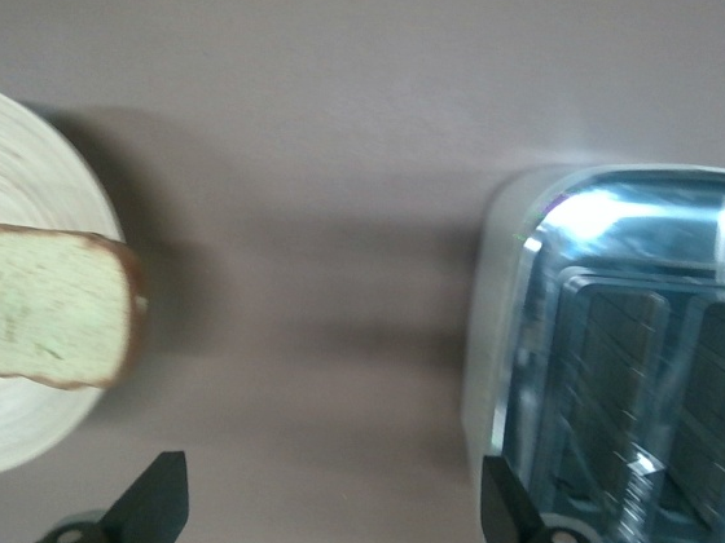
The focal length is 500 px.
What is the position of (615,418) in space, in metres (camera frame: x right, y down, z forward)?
(0.136, 0.079, 0.263)

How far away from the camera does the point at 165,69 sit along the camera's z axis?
0.42 m

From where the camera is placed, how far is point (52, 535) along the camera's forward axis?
0.348ft

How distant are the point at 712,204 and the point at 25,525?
680 mm

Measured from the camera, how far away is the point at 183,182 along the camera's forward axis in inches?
17.27

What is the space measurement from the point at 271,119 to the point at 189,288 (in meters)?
0.17

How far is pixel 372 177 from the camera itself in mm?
417

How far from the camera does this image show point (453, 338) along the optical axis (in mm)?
434

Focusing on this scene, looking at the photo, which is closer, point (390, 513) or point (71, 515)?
point (390, 513)

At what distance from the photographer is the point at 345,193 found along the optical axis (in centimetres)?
42.2

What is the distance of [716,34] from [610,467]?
1.061ft

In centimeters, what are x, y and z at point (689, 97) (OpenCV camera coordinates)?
(24.8, -13.2, 37.5)

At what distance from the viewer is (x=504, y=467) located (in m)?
0.14

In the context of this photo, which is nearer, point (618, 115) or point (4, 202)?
point (618, 115)

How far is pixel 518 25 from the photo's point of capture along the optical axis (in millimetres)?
381

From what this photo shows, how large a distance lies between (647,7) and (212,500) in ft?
1.88

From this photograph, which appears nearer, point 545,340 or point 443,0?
point 545,340

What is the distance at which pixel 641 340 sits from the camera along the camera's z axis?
24.7 cm

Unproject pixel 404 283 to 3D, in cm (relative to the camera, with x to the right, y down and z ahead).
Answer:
(3.6, 1.1, 43.1)

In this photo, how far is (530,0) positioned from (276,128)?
0.22 metres

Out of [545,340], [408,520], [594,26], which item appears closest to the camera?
[545,340]

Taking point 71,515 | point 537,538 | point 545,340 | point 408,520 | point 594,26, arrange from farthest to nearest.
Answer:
point 71,515, point 408,520, point 594,26, point 545,340, point 537,538

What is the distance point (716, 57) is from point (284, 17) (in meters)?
0.33
